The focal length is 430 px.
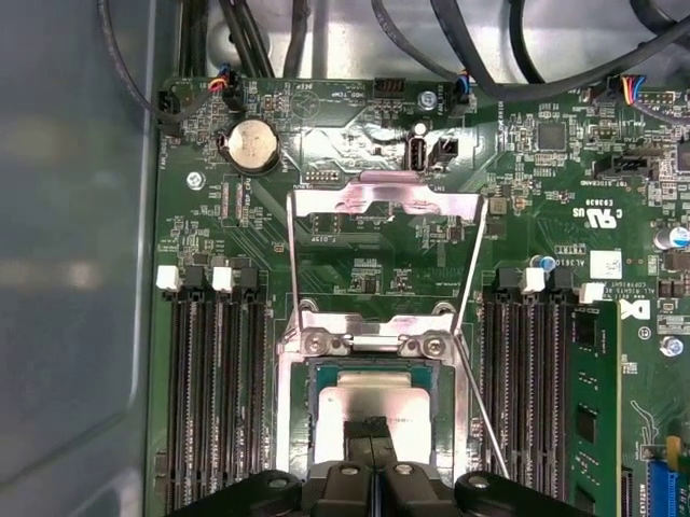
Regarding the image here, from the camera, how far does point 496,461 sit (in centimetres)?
16.8

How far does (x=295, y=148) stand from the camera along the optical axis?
176 millimetres

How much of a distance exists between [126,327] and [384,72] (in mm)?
152

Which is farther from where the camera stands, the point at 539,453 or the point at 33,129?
the point at 539,453

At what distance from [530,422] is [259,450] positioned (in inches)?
4.25

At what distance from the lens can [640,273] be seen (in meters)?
0.173

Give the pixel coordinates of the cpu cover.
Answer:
[383, 204]

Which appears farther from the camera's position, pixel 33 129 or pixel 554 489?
pixel 554 489

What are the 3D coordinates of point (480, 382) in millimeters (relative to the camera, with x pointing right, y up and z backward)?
(55, -48, -170)

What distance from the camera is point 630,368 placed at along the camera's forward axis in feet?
0.564

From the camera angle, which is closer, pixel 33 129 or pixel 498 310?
pixel 33 129

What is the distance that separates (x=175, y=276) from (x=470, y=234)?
116 mm

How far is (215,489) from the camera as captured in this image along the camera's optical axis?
0.552ft

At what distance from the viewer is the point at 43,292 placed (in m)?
0.114

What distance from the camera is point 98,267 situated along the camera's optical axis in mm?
140

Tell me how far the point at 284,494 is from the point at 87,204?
105mm

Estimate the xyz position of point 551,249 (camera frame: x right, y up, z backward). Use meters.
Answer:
(0.085, 0.006, -0.174)

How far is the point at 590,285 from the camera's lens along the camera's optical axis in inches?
5.98
